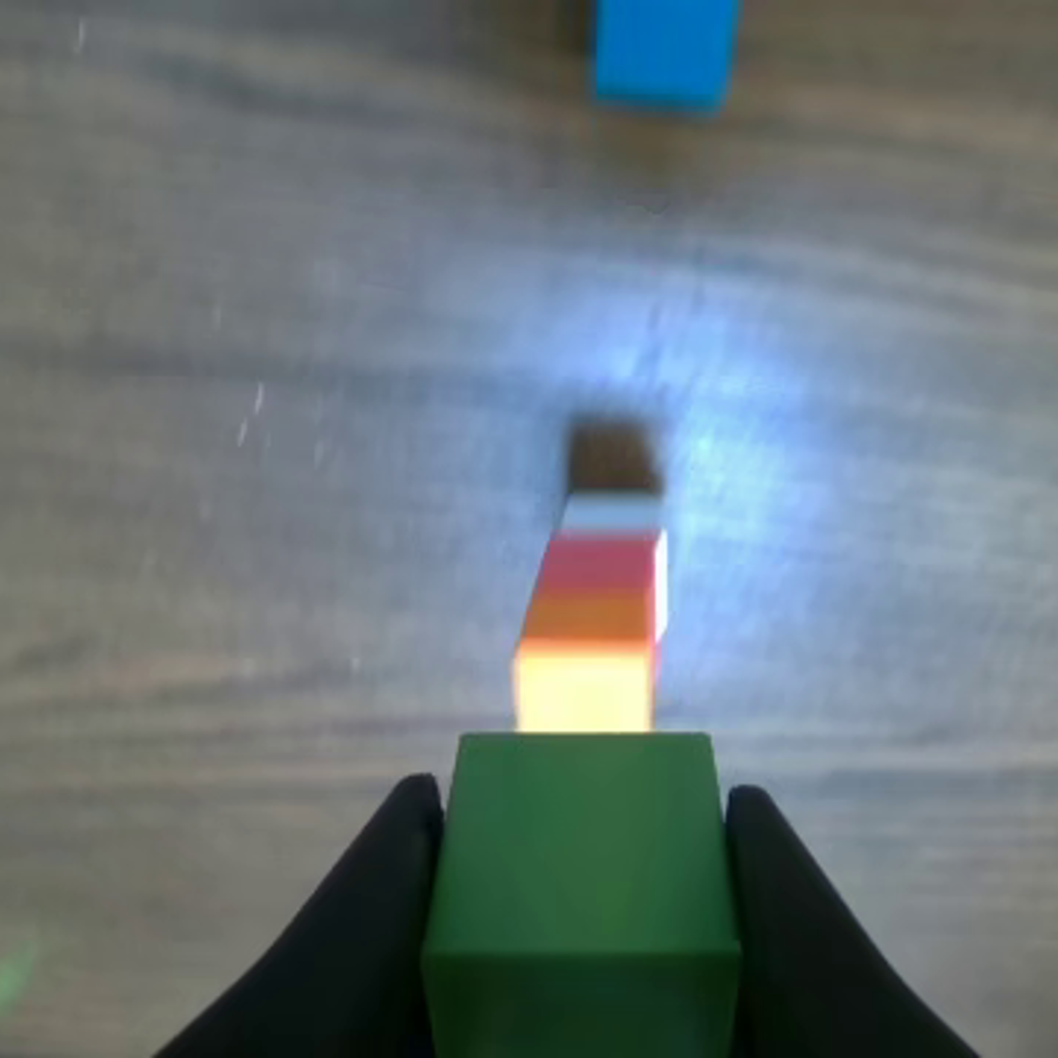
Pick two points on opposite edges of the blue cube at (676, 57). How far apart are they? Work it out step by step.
Real span ≈ 2.8 cm
Opposite edges: (589, 57), (733, 57)
Span in pixels = 733 - 589 = 144 px
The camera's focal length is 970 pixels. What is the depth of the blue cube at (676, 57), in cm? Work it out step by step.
Depth = focal length × real span / span in pixels = 970 × 2.8 / 144 = 18.9 cm
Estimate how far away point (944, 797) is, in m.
0.282
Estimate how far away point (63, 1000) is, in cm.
34.8
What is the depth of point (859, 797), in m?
0.284
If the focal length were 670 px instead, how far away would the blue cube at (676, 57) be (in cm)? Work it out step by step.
Depth = focal length × real span / span in pixels = 670 × 2.8 / 144 = 13.0 cm
